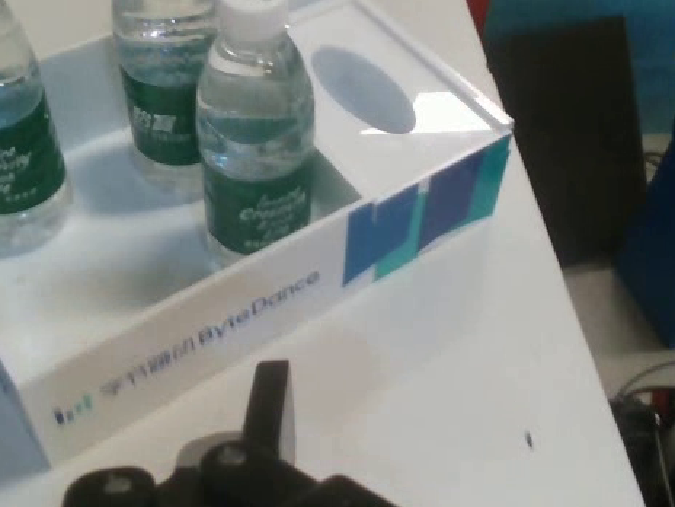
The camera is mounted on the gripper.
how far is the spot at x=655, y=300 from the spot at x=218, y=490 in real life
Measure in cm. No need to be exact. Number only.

115

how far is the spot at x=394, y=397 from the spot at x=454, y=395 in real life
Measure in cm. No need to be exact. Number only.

3

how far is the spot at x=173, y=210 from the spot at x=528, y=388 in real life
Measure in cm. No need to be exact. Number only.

24

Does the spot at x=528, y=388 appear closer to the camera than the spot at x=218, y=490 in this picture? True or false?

False.

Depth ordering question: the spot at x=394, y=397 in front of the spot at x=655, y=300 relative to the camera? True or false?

True.

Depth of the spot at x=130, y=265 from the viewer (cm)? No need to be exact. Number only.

52

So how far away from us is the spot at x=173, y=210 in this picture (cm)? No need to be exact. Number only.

55

